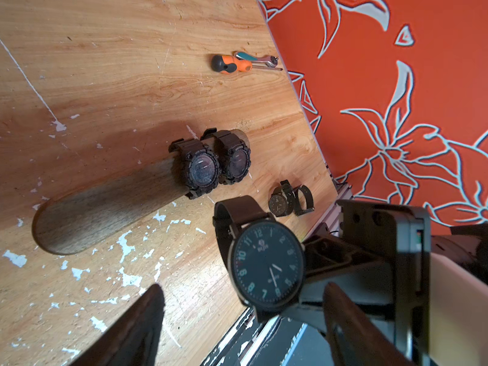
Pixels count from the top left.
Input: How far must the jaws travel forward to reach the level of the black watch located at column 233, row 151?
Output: Something like 191 mm.
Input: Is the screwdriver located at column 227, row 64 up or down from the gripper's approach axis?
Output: Go up.
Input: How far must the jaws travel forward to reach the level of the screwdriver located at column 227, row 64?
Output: Something like 400 mm.
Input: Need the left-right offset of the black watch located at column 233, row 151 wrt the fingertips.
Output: Estimate: 11 mm to the left.
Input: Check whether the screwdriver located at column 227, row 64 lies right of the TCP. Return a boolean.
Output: False
